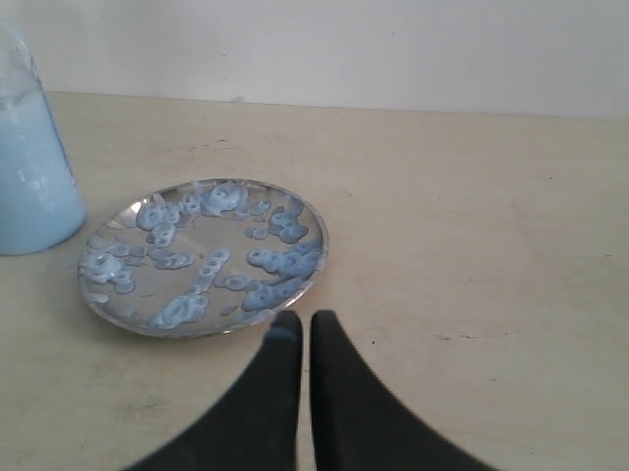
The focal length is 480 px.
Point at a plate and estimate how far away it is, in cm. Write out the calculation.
Position in the image: (206, 257)
Endpoints: (78, 273), (327, 242)
Size in pixels = sqrt((327 - 78)^2 + (273 - 242)^2) = 251 px
Actual size ≈ 19.0 cm
Depth = focal length * actual size / size in pixels = 480 * 19.0 / 251 = 36.3 cm
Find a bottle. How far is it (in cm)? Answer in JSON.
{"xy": [42, 208], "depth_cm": 39.7}
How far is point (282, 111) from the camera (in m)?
0.665
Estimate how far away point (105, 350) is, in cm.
32.3
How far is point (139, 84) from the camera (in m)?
0.700
